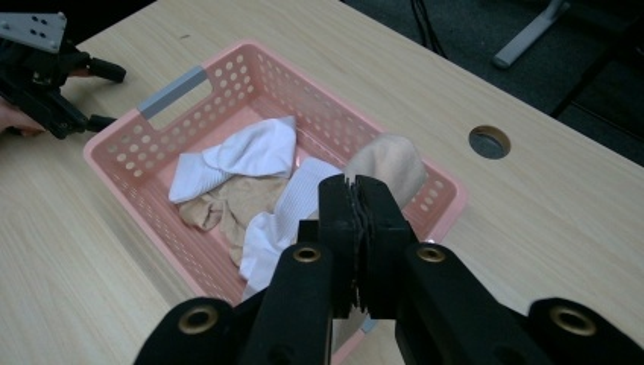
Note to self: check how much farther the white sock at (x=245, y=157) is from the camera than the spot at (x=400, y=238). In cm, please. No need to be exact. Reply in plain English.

The white sock at (x=245, y=157) sits 29 centimetres further back.

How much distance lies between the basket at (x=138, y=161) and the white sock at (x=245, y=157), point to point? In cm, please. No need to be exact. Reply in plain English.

Around 11 centimetres, point to point.

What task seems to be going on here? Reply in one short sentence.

A robot seems to be handling socks in a pink basket.

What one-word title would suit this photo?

Laundry

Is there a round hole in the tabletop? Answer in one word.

Yes

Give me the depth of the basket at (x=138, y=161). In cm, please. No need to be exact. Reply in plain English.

35 centimetres from the camera.

